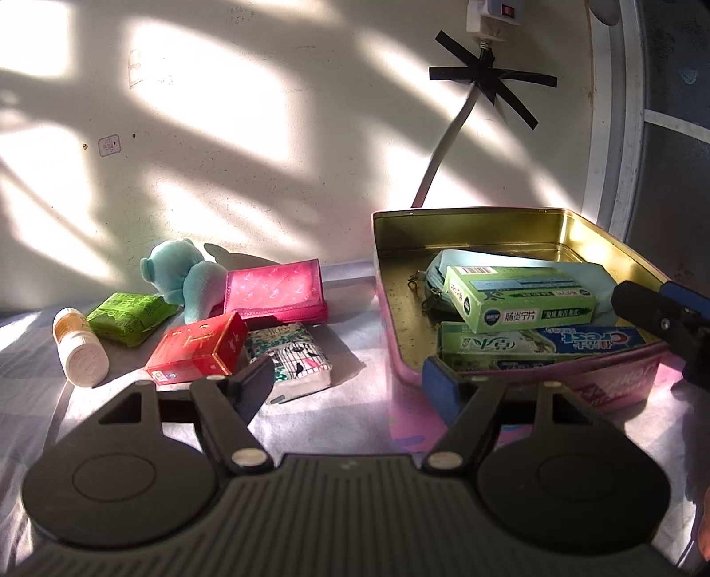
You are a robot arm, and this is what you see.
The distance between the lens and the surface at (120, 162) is 32.8 cm.
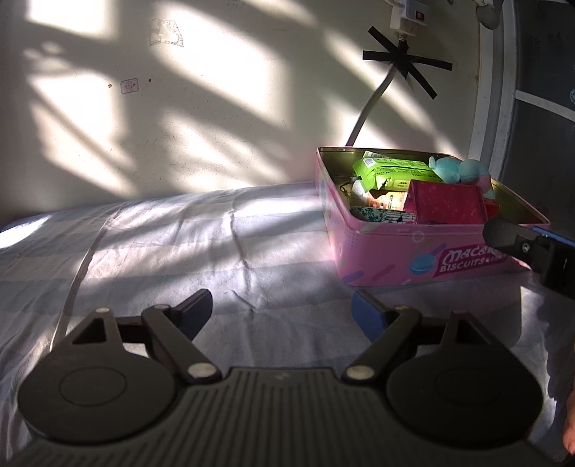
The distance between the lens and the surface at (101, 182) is 43.6 cm.
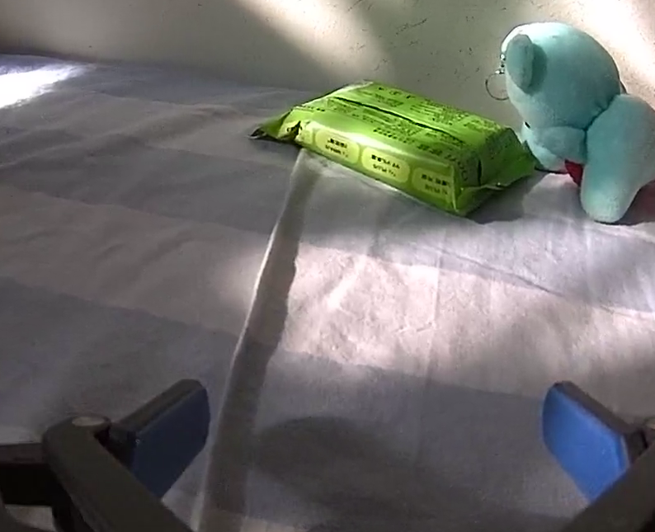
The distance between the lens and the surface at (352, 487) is 16.2 cm.
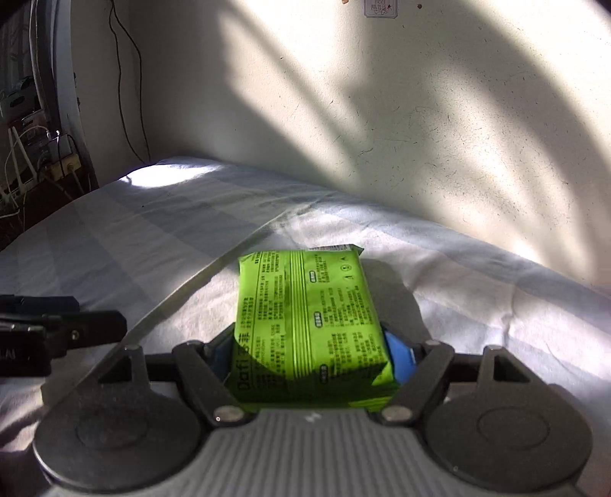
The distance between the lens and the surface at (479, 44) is 15.6 cm.
